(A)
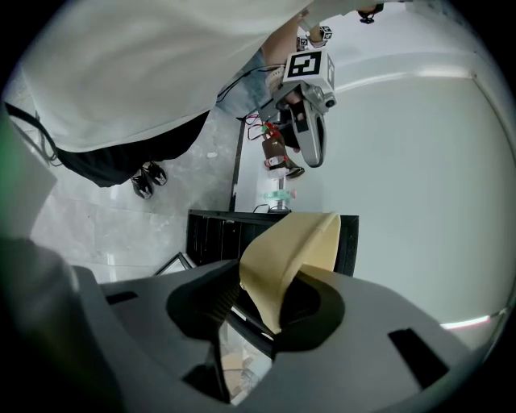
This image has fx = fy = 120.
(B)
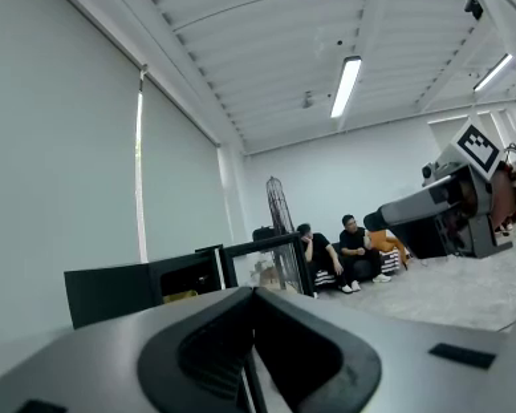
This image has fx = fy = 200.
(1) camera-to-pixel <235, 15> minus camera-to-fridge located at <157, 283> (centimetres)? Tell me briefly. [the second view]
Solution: About 94.1 centimetres.
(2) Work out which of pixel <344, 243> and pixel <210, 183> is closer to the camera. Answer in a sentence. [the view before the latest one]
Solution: Pixel <344, 243> is nearer the lens.
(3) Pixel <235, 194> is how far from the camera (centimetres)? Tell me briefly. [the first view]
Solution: 116.5 centimetres or so.
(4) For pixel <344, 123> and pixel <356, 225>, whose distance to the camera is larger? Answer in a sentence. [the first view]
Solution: Pixel <344, 123> lies farther out.
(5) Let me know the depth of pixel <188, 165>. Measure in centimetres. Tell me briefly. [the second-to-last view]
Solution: Around 93.2 centimetres.
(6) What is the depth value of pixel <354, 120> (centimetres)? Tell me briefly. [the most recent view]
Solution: Estimated at 362.8 centimetres.
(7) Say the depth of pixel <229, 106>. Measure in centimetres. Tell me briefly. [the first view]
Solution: Approximately 110.7 centimetres.
